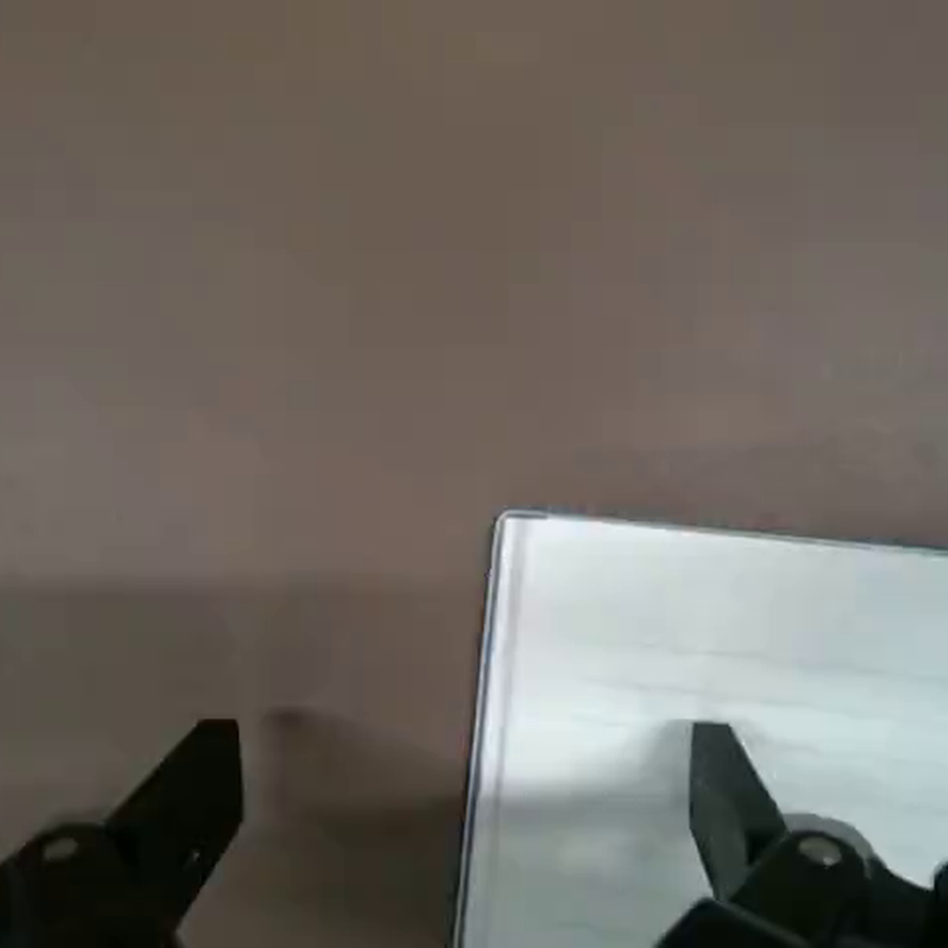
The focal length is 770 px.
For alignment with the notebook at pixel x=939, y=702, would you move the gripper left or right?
right
